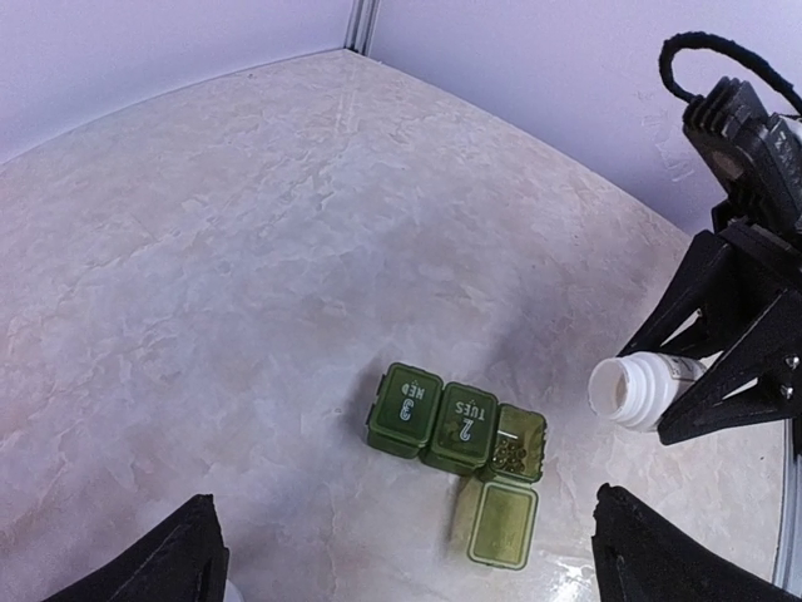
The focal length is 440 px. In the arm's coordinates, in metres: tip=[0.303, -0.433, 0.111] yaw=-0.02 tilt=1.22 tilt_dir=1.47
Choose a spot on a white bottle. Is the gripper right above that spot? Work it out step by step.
White bottle: at (633, 388)
Spot straight below the gripper: (356, 577)
Error right in the image: about 0.090 m
Error up in the image: about 0.051 m
Image right, in the arm's axes = (cos(yaw), sin(yaw)) = (cos(-0.02), sin(-0.02)) = (1.000, -0.020)
Image up, in the arm's axes = (-sin(yaw), cos(yaw)) = (0.020, 1.000)
Move = error right * image right + error up * image up = 0.090 * (1.000, -0.020) + 0.051 * (0.020, 1.000) = (0.091, 0.049) m
Target = tip + move = (0.303, -0.433) + (0.091, 0.049) = (0.394, -0.384) m
Length of the move = sqrt(0.091^2 + 0.049^2) = 0.103 m
Lined up (within 0.02 m)? 0.103 >= 0.02, so no
